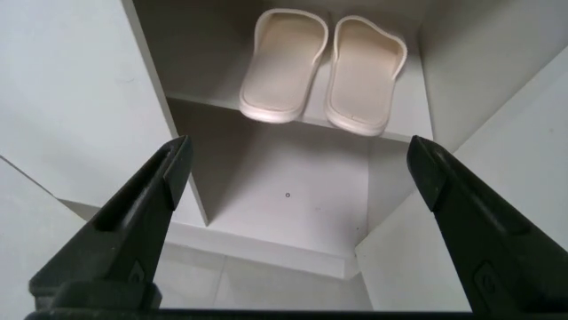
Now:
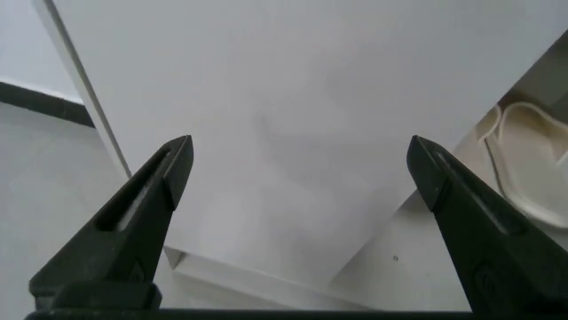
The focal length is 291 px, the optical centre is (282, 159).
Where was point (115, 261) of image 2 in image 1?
on the gripper
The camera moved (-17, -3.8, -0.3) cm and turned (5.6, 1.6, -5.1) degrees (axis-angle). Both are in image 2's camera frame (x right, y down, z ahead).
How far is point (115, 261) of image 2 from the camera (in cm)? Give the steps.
Same point in image 1: it moves with the camera, so can't triangulate
Depth by eye ≈ 6.6 cm
